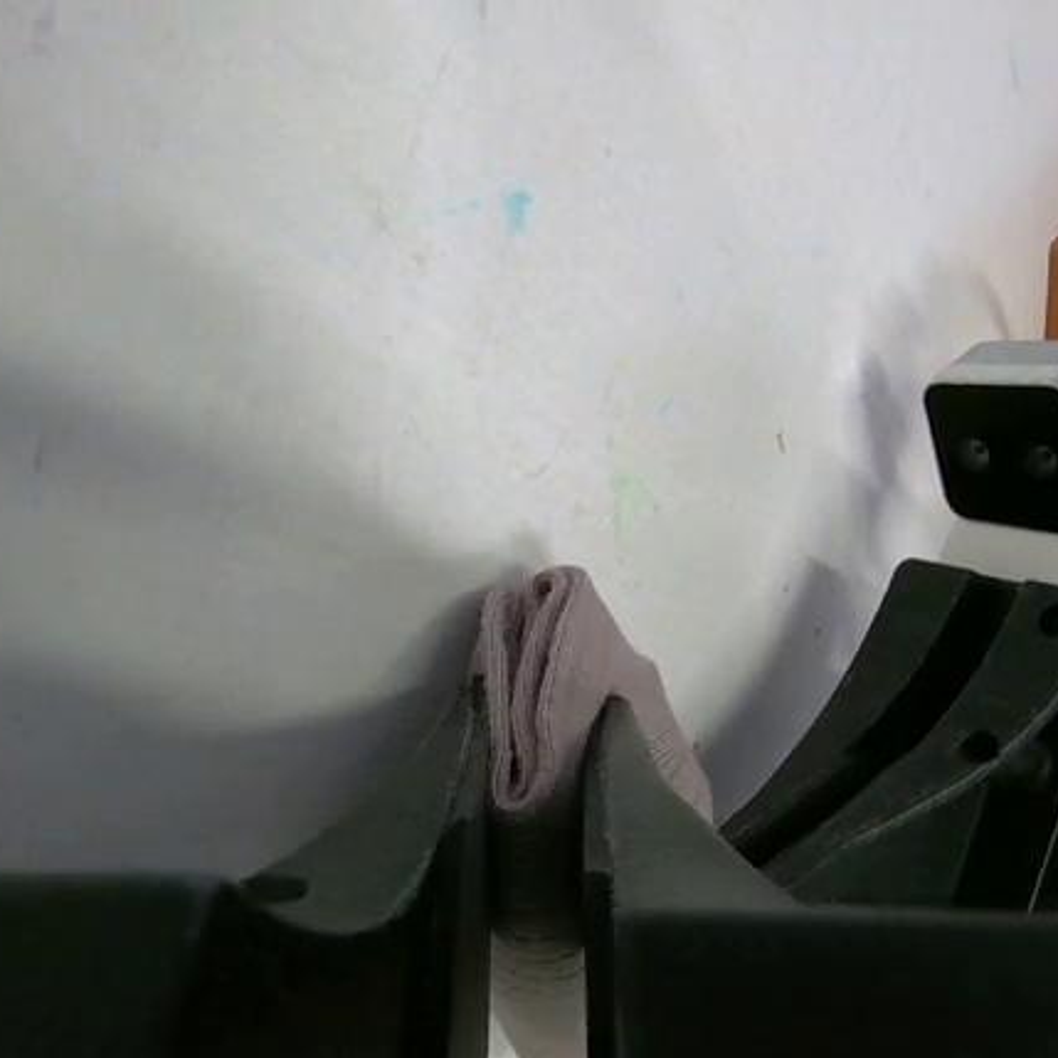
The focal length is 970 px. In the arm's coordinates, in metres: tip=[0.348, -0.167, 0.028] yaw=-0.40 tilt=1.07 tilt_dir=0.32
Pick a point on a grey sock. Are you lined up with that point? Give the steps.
Grey sock: pixel (553, 654)
Spot straight below the gripper: (465, 687)
Offset right in the picture ≈ -0.004 m
Offset up in the picture ≈ 0.011 m
Picture right, in the arm's axes = (cos(yaw), sin(yaw)) = (cos(-0.40), sin(-0.40)) = (0.921, -0.389)
Picture up, in the arm's axes = (-sin(yaw), cos(yaw)) = (0.389, 0.921)
Move = offset right × picture right + offset up × picture up = -0.004 × (0.921, -0.389) + 0.011 × (0.389, 0.921) = (0.001, 0.012) m
Target = tip + move = (0.348, -0.167) + (0.001, 0.012) = (0.349, -0.155) m
Length of the move = √(0.001² + 0.012²) = 0.012 m
Lined up (within 0.02 m)? 0.012 < 0.02, so yes
